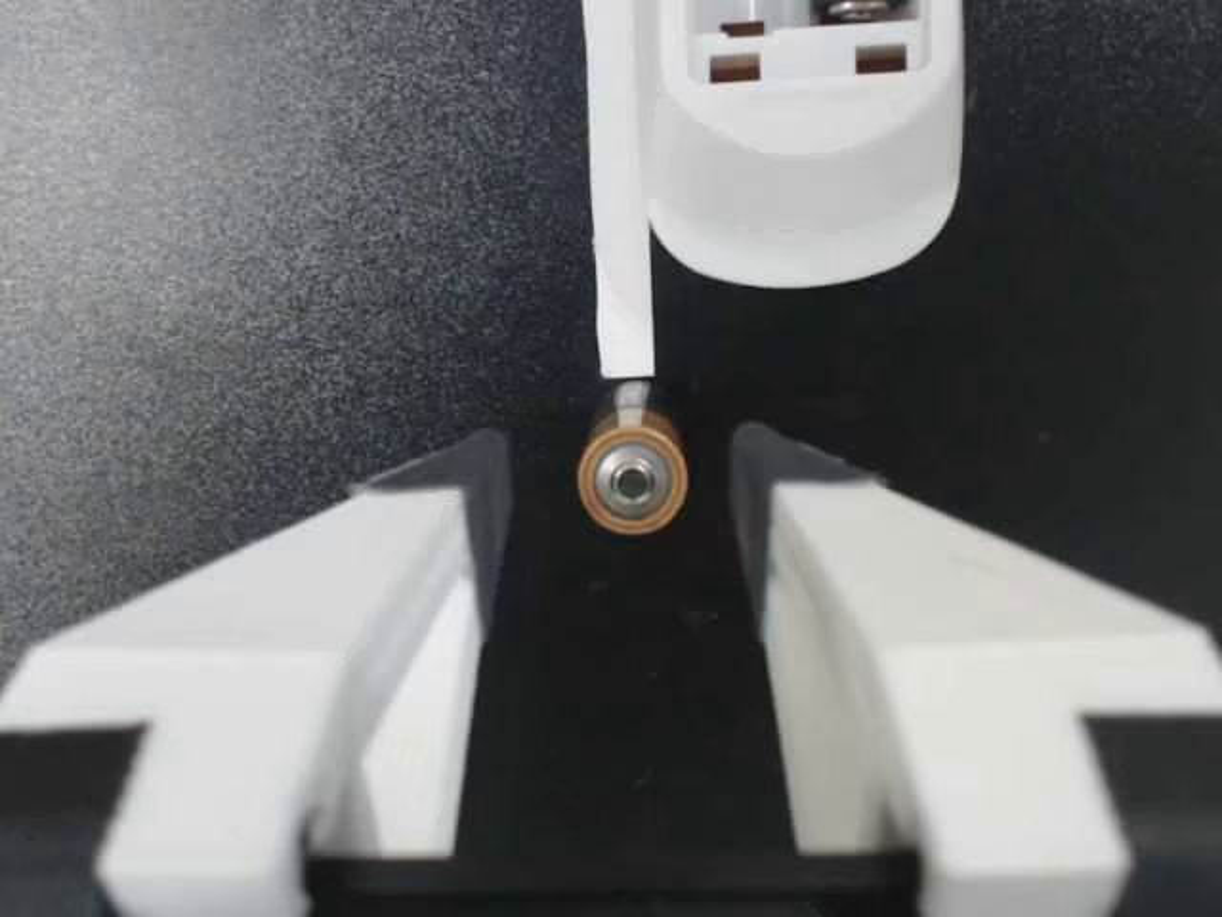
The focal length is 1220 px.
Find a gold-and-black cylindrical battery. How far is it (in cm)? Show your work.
Location: (634, 467)
Endpoints: (581, 458), (684, 458)
Span in the image = 684 - 581 = 103 px
Actual span ~ 1.3 cm
Depth = focal length * actual span / span in the image = 1220 * 1.3 / 103 = 15.4 cm
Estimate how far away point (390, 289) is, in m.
0.20
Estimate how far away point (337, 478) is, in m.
0.20
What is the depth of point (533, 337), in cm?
19.6
